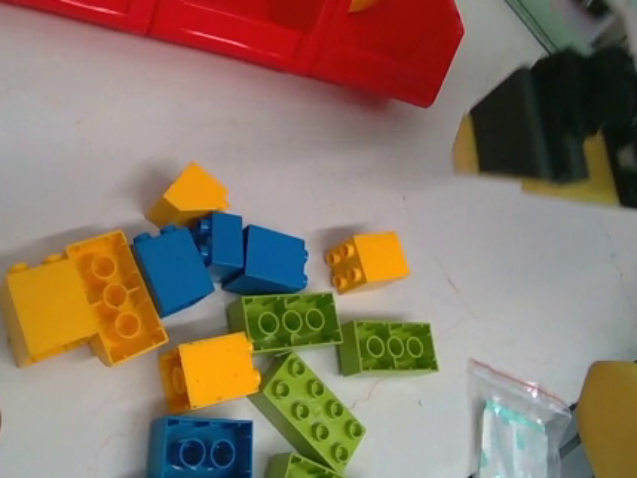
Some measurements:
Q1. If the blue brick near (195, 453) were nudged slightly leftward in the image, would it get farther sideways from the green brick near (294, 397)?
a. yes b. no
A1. a. yes

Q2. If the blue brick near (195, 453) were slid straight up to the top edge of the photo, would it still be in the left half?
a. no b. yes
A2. b. yes

